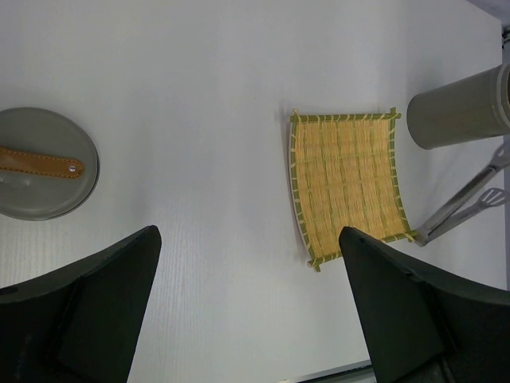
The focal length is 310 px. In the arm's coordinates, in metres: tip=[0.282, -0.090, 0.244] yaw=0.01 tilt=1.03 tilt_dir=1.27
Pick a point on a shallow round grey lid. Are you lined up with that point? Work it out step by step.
Shallow round grey lid: at (33, 197)
Where the gripper would land, going straight down: (161, 225)
Gap right in the picture ~ -0.122 m
Gap up in the picture ~ 0.026 m
Picture right, in the arm's axes = (cos(yaw), sin(yaw)) = (cos(0.01), sin(0.01)) = (1.000, 0.010)
Picture up, in the arm's axes = (-sin(yaw), cos(yaw)) = (-0.010, 1.000)
Move = gap right * picture right + gap up * picture up = -0.122 * (1.000, 0.010) + 0.026 * (-0.010, 1.000) = (-0.122, 0.025) m
New position = tip + move = (0.282, -0.090) + (-0.122, 0.025) = (0.160, -0.065) m
Length of the move = sqrt((-0.122)**2 + 0.025**2) = 0.125 m
Lined up (within 0.02 m)? 0.125 >= 0.02, so no
